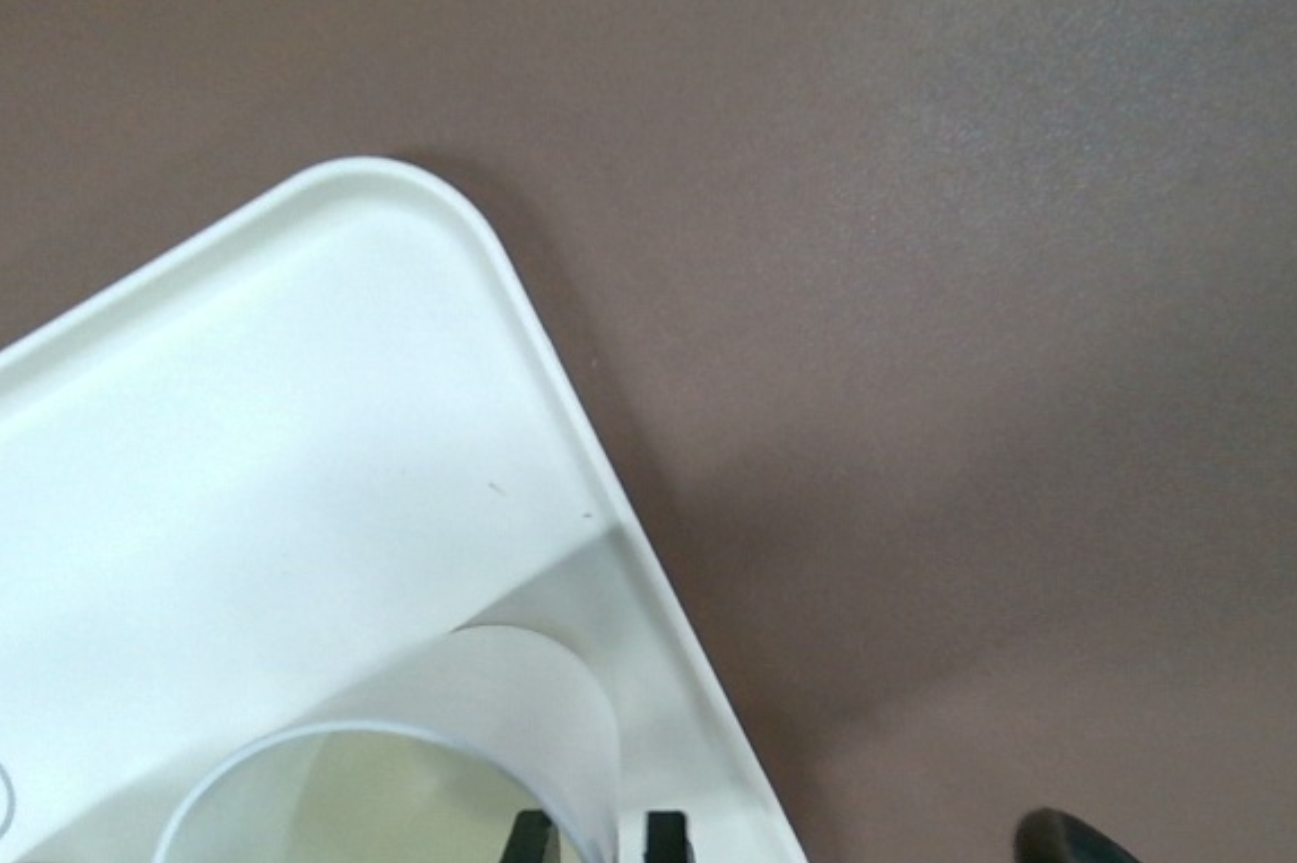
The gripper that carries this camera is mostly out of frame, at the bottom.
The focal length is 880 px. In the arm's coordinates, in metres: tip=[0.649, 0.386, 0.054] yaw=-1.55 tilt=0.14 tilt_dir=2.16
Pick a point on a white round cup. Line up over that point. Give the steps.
White round cup: at (367, 816)
Going straight down, the gripper lands at: (602, 845)
Gap right in the picture ≈ -0.059 m
Gap up in the picture ≈ -0.011 m (measured in the arm's xy plane; from this camera angle, the point appears above the landing spot)
Picture right, in the arm's axes = (cos(yaw), sin(yaw)) = (cos(-1.55), sin(-1.55)) = (0.021, -1.000)
Picture up, in the arm's axes = (-sin(yaw), cos(yaw)) = (1.000, 0.021)
Move = gap right · picture right + gap up · picture up = -0.059 · (0.021, -1.000) + (-0.011) · (1.000, 0.021) = (-0.012, 0.059) m
Target = tip + move = (0.649, 0.386) + (-0.012, 0.059) = (0.637, 0.445) m
Length of the move = √((-0.012)² + 0.059²) = 0.060 m
Lined up to begin with (within 0.02 m)? 0.060 ≥ 0.02, so no
